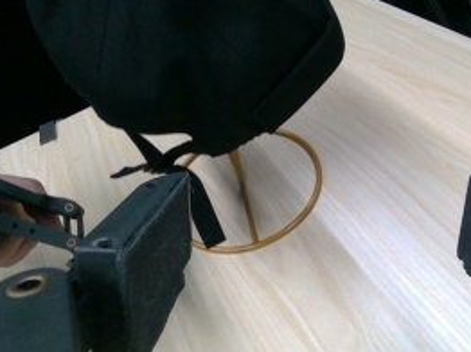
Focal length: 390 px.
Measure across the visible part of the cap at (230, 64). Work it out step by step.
Real size ≈ 17.1 cm
Opposite edges: (54, 64), (338, 64)
Size in pixels = 338 − 54 = 284 px
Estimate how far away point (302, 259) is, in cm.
32.5
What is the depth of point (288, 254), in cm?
33.1
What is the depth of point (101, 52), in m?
0.21
